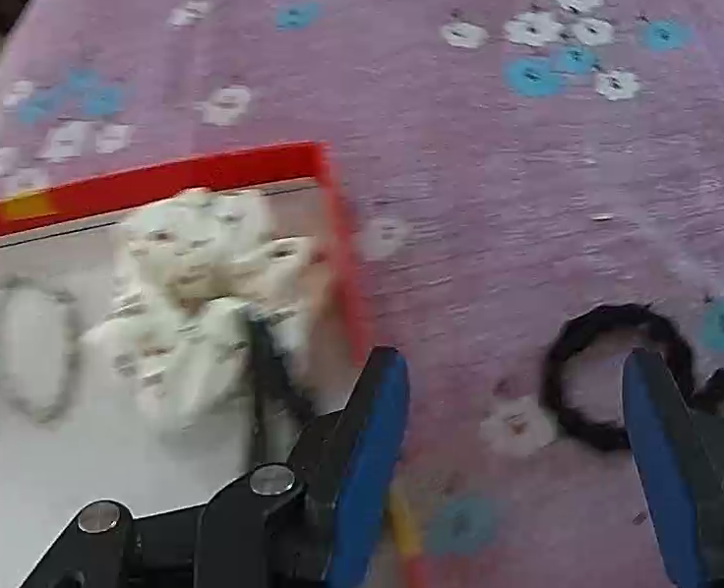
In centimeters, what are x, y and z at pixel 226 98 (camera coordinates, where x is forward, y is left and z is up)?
(27.5, 6.8, 8.9)

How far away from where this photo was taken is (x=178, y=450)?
21.3cm

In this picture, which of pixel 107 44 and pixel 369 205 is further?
pixel 107 44

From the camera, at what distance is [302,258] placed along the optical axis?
0.692 feet

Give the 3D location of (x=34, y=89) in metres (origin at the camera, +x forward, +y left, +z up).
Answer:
(0.293, 0.191, 0.102)

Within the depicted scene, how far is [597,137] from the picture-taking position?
242mm

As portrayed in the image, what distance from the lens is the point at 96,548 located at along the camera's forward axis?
76mm

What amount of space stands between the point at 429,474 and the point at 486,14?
217 mm

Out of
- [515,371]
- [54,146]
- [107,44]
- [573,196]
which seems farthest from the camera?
[107,44]

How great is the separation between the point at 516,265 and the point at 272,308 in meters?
0.09

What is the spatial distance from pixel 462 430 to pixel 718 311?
4.35 inches

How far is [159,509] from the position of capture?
20.6 cm

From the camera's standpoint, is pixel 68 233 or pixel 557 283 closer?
pixel 557 283

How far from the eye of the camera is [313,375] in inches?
8.53

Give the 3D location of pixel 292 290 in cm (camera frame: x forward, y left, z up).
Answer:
(20.8, 2.4, 0.1)

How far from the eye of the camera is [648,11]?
26.3 cm

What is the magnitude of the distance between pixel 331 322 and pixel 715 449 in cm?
15.7

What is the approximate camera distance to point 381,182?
0.811 feet

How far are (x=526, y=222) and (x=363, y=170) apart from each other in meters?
0.07

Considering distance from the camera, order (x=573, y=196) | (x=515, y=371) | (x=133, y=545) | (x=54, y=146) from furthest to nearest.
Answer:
(x=54, y=146)
(x=573, y=196)
(x=515, y=371)
(x=133, y=545)

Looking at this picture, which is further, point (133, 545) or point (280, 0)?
point (280, 0)

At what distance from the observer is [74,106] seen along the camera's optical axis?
285 mm
